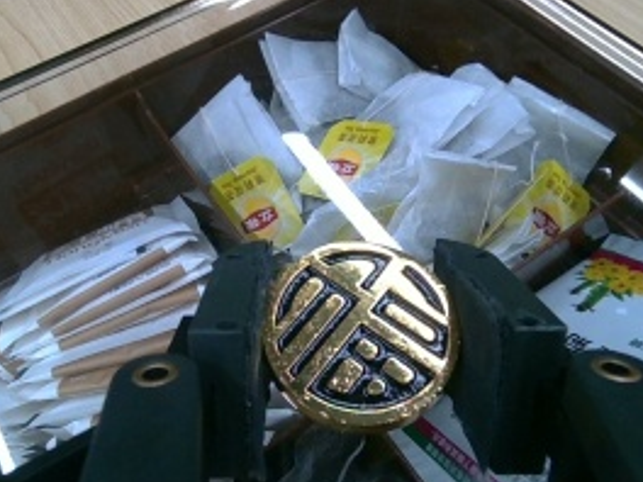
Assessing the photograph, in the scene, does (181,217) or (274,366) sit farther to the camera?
(181,217)

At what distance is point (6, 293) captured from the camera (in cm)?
16.8

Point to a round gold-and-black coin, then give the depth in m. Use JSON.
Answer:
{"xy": [359, 339], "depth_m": 0.090}

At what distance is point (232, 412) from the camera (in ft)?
0.233

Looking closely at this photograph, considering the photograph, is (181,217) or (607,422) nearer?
(607,422)

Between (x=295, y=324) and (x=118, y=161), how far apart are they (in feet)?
0.424

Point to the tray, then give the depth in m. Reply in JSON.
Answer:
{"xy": [571, 30], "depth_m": 0.176}

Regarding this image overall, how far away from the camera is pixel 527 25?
18.4 cm

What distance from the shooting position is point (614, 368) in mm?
69

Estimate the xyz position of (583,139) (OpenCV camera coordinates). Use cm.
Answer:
(8.7, -3.4, 17.8)

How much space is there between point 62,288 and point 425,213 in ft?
0.377

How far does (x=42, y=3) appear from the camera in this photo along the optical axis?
1.004 feet

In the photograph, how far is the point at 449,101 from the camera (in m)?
0.174

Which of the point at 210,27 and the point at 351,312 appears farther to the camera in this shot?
the point at 210,27

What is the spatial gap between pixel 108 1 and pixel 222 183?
0.194 m

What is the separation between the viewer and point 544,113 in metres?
0.180

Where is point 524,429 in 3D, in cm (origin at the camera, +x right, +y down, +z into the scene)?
(2.9, 2.7, 7.5)

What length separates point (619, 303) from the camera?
0.153m

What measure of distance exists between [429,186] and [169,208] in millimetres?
93
